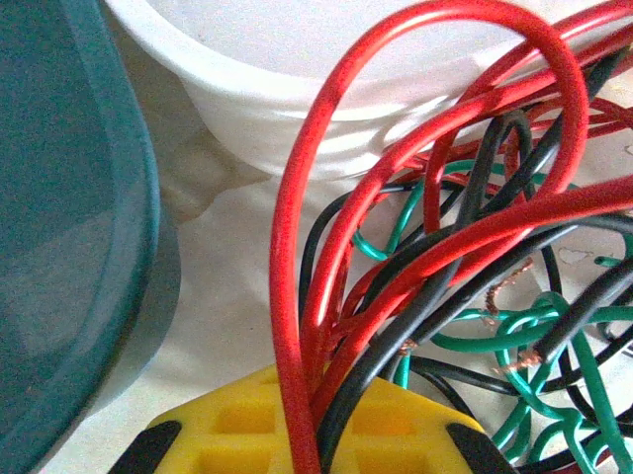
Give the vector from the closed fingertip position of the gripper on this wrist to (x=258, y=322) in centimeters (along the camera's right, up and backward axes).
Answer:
(-1.6, 0.9, -2.5)

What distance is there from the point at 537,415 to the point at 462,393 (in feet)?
0.073

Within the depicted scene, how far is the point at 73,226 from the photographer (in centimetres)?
12.0

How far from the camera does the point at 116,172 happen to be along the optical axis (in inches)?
2.33

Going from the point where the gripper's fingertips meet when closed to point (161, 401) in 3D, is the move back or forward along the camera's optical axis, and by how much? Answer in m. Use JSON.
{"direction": "forward", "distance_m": 0.018}

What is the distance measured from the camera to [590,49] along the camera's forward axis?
7.5 cm

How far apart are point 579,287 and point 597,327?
0.52 inches

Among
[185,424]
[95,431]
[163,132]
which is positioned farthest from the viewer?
[163,132]

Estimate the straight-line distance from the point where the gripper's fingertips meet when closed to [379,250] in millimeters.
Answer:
49

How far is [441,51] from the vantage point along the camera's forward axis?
144mm

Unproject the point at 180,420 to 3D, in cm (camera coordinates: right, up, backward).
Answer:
(-2.2, -3.0, -6.5)

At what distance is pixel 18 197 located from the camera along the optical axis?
0.121 metres

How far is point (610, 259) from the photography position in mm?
129

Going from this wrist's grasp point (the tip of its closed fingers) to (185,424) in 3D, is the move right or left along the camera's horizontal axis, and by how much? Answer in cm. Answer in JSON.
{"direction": "left", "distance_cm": 2.1}

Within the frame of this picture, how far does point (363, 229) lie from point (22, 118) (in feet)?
0.384

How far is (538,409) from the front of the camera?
0.108 m

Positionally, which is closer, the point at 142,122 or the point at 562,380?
the point at 142,122

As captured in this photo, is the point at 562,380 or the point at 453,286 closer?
the point at 453,286

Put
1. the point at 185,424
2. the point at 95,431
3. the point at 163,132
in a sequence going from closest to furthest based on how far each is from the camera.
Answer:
the point at 185,424
the point at 95,431
the point at 163,132

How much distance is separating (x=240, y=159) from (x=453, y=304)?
3.47 inches

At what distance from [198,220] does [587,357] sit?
11.4 centimetres

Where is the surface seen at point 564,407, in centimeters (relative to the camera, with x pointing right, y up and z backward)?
(7.5, -4.9, -11.3)

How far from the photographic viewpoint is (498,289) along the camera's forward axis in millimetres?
124

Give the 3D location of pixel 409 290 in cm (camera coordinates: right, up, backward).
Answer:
(1.6, -0.8, -6.2)

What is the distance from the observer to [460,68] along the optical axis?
0.252 feet

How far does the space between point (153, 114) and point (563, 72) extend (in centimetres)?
12.1
